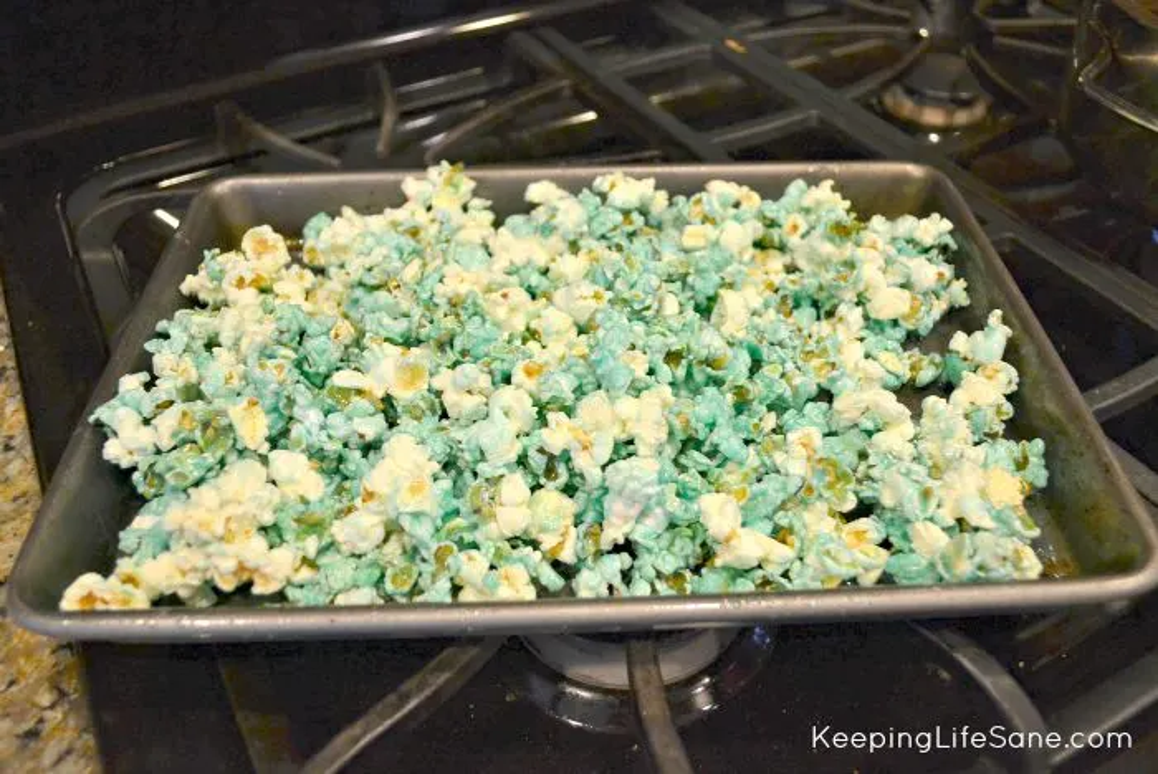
Measure the candy-coated popcorn for me, longest side. Measure in cm. Answer: Roughly 39.0 centimetres
How much distance separates the camera from the candy-coated popcorn, in cm? Answer: Roughly 64.0 centimetres
